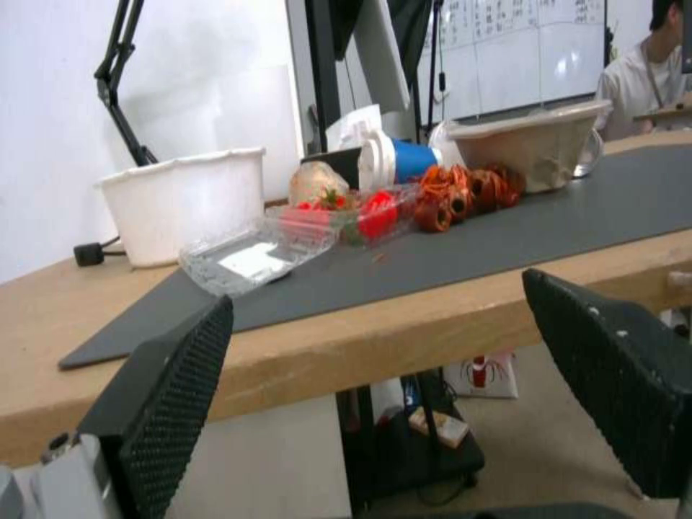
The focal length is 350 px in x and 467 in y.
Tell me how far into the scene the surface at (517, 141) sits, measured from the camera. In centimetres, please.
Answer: ~37.8 centimetres
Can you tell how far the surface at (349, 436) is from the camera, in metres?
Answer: ~1.244 metres
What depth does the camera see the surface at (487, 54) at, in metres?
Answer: ~2.514 metres
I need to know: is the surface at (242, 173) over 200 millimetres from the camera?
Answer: yes
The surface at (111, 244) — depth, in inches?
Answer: ~25.4 inches
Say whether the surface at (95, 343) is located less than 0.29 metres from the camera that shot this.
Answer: yes
